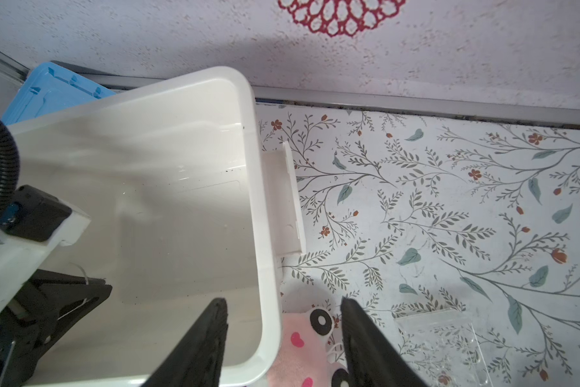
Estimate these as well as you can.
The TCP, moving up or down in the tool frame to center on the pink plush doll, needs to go 16.0 cm down.
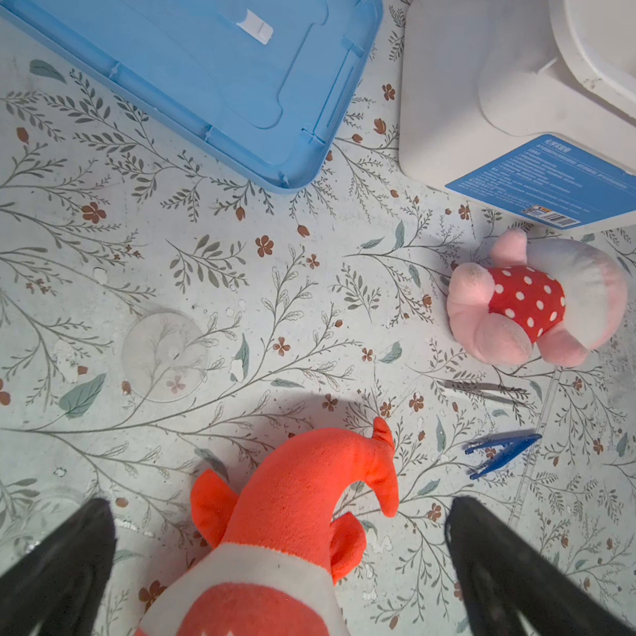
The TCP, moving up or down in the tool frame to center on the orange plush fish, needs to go 12.2 cm down.
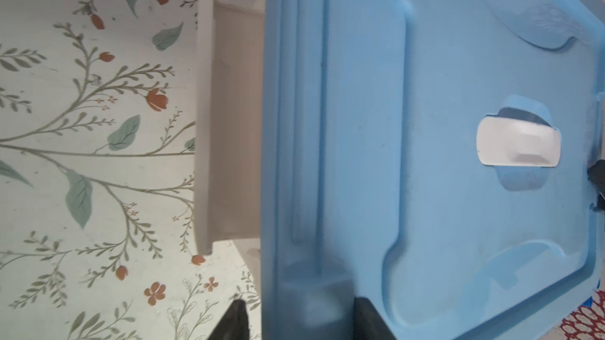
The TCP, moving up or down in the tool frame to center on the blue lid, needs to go 8.5 cm up.
